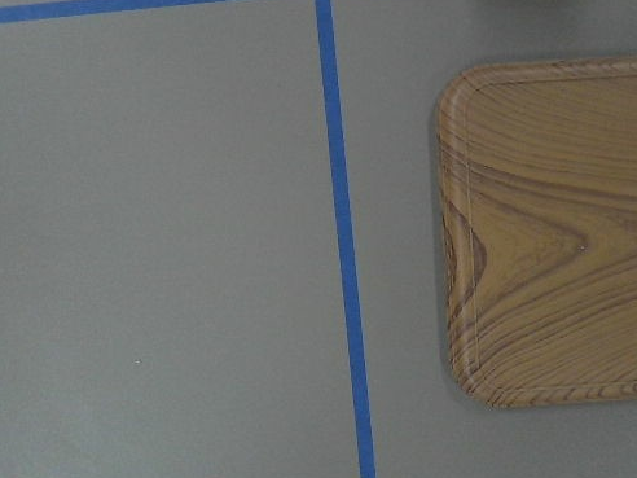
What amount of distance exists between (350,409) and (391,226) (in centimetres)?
12.4

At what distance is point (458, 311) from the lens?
1.264ft

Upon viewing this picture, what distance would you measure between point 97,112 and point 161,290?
122 mm

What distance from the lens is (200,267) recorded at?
1.272ft

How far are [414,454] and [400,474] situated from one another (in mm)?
17

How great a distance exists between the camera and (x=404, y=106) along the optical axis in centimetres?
38.7

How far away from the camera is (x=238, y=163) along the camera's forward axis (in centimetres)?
38.4

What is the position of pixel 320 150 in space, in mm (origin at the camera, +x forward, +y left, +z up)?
(386, -1, 57)

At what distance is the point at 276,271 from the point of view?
1.282 ft

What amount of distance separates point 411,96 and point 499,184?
3.09 inches

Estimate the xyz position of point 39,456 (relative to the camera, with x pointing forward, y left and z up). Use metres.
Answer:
(0.392, 0.184, -0.143)

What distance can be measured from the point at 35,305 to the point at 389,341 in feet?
0.76

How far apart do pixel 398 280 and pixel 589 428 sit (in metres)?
0.16

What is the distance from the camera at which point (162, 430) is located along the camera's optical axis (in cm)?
39.5

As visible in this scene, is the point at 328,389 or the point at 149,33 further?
the point at 328,389

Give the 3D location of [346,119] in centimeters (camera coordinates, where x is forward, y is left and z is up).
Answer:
(38.5, -1.8, 7.7)

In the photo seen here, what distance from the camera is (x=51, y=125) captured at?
37.5 centimetres

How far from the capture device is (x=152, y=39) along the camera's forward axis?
0.37 metres

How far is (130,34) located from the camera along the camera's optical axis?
1.224 ft
